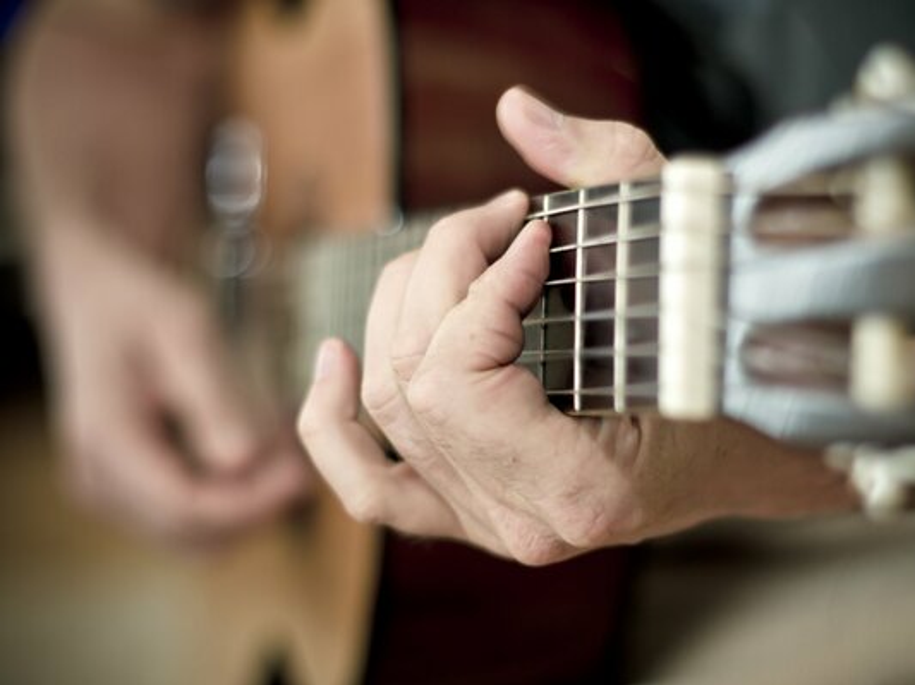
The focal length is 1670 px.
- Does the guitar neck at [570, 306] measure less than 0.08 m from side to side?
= yes
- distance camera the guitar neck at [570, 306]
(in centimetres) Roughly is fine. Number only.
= 42
